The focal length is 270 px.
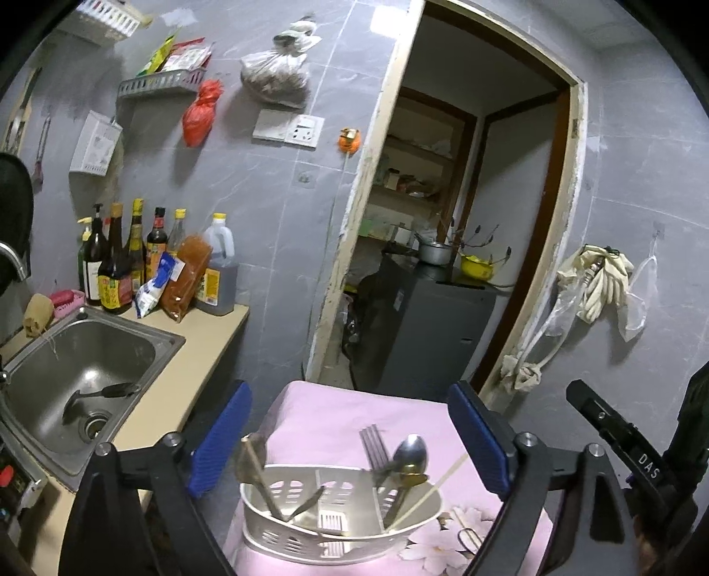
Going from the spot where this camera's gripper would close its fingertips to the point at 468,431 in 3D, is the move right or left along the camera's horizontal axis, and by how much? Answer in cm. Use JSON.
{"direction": "right", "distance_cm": 4.6}

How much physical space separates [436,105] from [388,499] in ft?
7.30

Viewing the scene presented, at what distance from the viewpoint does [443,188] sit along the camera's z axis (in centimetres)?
186.3

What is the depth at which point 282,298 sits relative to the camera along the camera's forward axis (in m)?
0.75

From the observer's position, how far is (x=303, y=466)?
21.9 cm

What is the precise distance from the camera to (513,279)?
1.17 metres

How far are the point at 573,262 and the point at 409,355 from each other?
84.9cm

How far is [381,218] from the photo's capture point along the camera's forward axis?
1.94 m

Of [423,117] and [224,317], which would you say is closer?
[224,317]

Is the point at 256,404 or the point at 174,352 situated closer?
the point at 174,352

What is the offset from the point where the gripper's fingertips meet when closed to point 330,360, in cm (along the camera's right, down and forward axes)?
(-13.2, 32.7, 174.7)

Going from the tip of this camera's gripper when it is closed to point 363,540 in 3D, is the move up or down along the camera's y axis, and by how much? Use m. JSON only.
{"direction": "down", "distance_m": 0.158}

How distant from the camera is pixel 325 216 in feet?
2.21

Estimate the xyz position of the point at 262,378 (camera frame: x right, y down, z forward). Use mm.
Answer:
(-284, 228, 843)

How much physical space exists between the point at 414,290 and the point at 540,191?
827 millimetres

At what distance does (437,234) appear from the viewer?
1884mm

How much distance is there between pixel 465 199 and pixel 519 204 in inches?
25.30

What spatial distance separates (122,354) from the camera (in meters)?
0.41

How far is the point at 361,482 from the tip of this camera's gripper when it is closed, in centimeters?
17.2

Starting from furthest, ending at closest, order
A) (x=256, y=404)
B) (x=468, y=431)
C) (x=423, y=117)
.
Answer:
1. (x=423, y=117)
2. (x=256, y=404)
3. (x=468, y=431)

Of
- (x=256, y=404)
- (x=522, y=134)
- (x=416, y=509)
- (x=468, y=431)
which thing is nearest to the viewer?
(x=468, y=431)

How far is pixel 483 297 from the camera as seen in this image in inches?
48.30

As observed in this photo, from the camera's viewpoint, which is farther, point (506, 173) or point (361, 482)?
point (506, 173)

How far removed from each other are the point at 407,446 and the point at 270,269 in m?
0.59

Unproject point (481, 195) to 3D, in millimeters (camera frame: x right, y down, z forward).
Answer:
(882, -760, 1560)

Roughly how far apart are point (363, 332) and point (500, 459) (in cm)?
166.7

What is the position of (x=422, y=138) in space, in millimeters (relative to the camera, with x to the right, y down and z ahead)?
(553, -1292, 1721)
